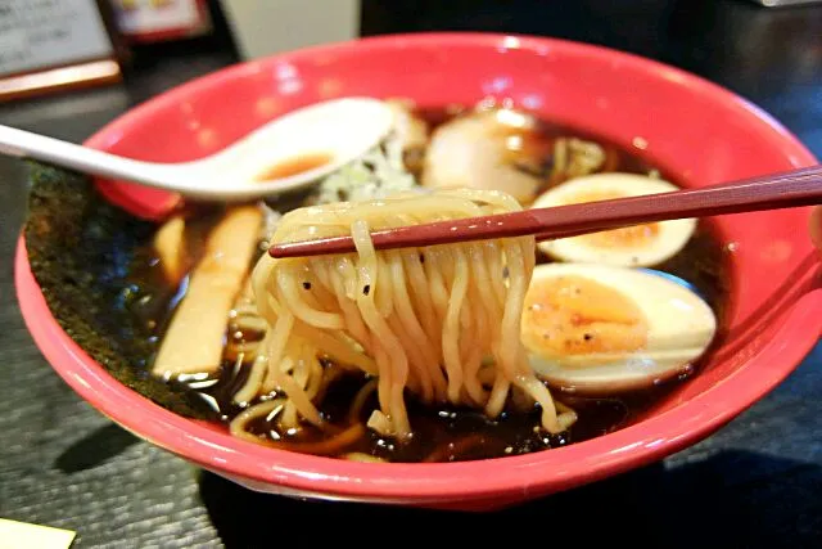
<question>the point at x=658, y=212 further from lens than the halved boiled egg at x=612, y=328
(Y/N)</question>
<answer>N.</answer>
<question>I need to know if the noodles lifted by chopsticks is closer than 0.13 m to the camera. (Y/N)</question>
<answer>N.</answer>
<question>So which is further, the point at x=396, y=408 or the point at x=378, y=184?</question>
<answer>point at x=378, y=184</answer>
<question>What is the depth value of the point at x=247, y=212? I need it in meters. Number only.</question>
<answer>0.359</answer>
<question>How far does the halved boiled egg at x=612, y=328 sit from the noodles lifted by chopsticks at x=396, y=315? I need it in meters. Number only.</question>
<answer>0.068</answer>
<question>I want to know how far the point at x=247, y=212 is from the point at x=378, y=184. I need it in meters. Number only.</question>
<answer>0.045</answer>
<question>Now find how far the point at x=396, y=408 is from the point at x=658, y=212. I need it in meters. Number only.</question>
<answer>0.080</answer>
